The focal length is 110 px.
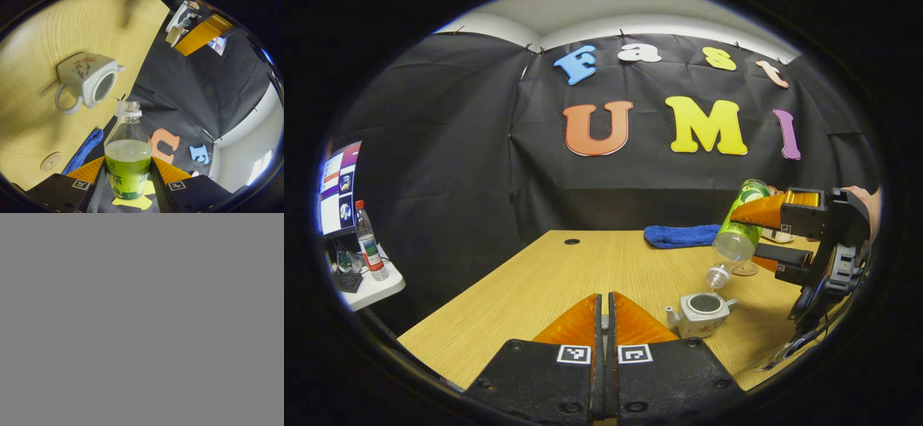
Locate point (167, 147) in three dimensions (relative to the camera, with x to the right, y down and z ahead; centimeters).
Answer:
(20.1, 35.2, 70.6)

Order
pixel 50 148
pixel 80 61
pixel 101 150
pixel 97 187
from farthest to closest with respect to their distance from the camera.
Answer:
1. pixel 101 150
2. pixel 50 148
3. pixel 80 61
4. pixel 97 187

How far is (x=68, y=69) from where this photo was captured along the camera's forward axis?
127 millimetres

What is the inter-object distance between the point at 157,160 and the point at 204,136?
47.68 inches

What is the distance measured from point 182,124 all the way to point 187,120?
0.390 ft

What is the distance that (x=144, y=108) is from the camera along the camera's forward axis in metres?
0.81

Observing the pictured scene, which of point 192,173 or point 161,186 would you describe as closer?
point 161,186

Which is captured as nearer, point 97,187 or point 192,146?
point 97,187

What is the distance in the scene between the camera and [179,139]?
2.653 feet

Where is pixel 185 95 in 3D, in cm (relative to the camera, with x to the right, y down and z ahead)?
(40.5, -12.0, 87.6)

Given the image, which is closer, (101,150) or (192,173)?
(101,150)

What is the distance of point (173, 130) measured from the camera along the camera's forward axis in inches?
32.70

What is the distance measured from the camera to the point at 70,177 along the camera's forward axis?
2.08 inches

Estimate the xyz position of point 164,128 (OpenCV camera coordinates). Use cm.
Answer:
(18.1, 19.9, 79.2)

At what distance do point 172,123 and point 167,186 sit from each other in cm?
85.3

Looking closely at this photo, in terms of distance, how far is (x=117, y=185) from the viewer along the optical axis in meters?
0.10

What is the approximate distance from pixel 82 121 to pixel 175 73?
0.88 meters

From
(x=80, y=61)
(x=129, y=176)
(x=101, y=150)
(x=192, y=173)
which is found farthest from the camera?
(x=192, y=173)

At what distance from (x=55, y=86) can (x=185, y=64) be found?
111.7 cm

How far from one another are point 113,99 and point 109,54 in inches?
11.41

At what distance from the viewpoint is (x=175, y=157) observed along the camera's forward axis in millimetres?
692

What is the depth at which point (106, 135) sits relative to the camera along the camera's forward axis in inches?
22.26

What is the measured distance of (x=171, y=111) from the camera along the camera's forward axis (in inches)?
36.97
